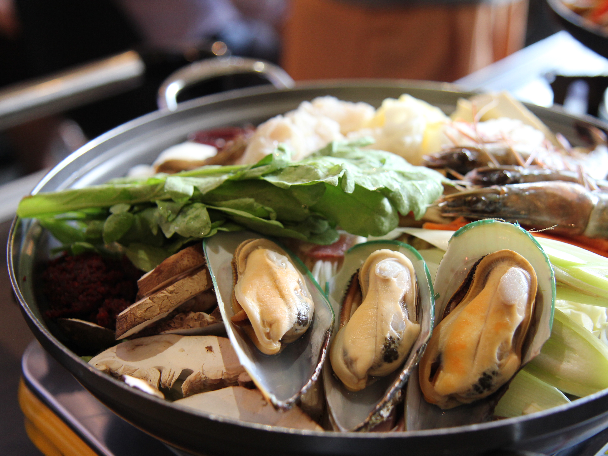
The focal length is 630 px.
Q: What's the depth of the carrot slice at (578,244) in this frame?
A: Approx. 307 millimetres
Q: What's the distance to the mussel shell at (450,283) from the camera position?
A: Approx. 259 millimetres
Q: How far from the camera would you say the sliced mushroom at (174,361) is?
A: Approx. 254 millimetres
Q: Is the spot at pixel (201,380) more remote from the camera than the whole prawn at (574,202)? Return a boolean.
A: False
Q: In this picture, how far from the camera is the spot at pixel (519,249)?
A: Approx. 250 millimetres
